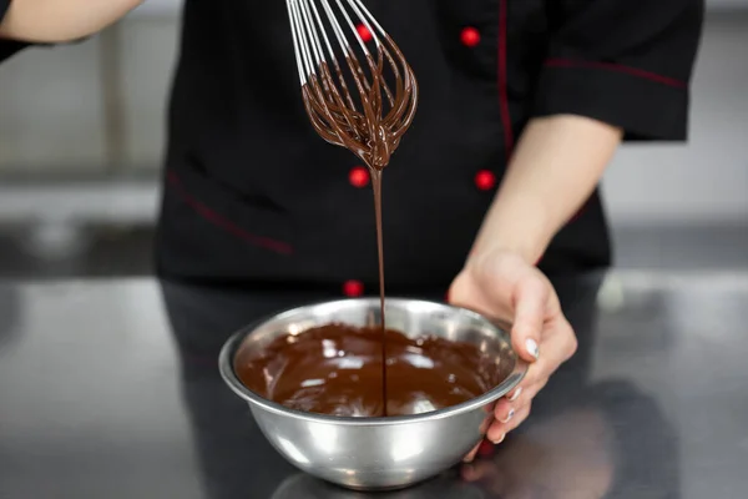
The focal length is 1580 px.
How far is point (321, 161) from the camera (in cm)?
146.9
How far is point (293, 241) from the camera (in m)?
1.484
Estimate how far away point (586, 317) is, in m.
1.399
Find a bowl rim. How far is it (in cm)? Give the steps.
Pixel: (350, 419)
Edges: (218, 367), (525, 374)
Size in pixels = sqrt((525 - 218)^2 + (374 - 367)^2) = 307 px
True size: about 21.0 cm
Distance from the camera = focal length * true size / size in pixels = 1580 * 21.0 / 307 = 108.1 cm
